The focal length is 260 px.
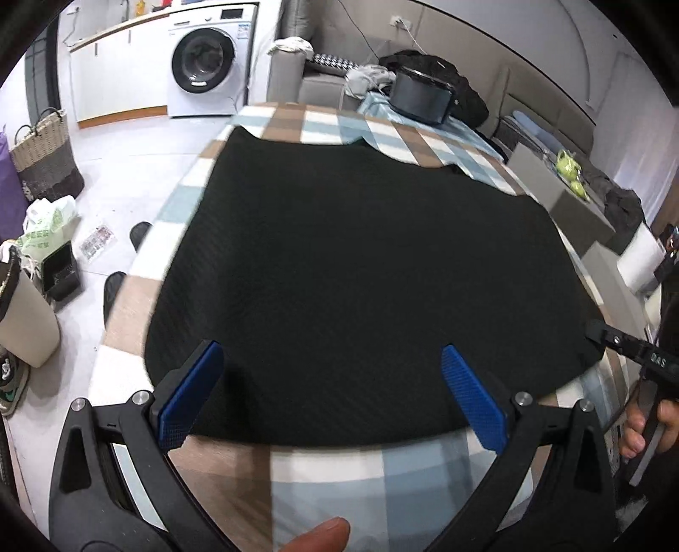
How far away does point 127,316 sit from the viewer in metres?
0.164

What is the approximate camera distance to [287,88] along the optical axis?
56.86 inches

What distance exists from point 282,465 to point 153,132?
2.355 meters

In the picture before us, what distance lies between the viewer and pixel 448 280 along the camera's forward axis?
21.8cm

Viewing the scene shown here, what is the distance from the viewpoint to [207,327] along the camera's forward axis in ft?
0.498

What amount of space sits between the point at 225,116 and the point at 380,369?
2.351 metres

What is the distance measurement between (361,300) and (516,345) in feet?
0.492

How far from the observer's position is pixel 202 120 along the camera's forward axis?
69.44 inches

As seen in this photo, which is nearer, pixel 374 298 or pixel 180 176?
pixel 374 298

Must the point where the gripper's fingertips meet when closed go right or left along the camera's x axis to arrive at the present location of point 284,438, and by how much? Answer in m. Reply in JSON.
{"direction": "left", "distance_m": 0.025}

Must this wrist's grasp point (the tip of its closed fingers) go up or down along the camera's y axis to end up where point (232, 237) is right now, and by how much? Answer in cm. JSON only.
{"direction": "up", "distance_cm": 6.0}

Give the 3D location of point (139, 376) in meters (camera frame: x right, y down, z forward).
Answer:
(-0.133, 0.075, 0.137)

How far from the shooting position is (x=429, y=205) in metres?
0.290

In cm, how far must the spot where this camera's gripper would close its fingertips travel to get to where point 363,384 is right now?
4.7

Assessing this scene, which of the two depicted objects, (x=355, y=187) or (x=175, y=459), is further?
(x=355, y=187)

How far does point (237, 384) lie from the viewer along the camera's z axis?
0.135 meters

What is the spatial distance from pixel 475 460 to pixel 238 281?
216 mm

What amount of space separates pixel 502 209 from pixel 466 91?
6.135ft

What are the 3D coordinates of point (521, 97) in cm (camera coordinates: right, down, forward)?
(239.8, -215.6, 206.8)

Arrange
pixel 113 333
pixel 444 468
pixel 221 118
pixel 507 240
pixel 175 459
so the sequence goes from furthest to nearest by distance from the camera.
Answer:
pixel 221 118 > pixel 507 240 > pixel 113 333 > pixel 444 468 > pixel 175 459

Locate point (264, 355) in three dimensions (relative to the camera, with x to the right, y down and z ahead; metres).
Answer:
(-0.040, 0.053, 0.151)

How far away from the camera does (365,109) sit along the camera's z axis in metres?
1.392

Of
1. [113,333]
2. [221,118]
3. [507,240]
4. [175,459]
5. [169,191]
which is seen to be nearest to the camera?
[175,459]

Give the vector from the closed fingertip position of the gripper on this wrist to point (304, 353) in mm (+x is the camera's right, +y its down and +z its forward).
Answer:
(-16, 17, 27)

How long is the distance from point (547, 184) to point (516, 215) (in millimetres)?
648

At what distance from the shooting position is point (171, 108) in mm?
1640

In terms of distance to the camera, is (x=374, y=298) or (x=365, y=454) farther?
(x=374, y=298)
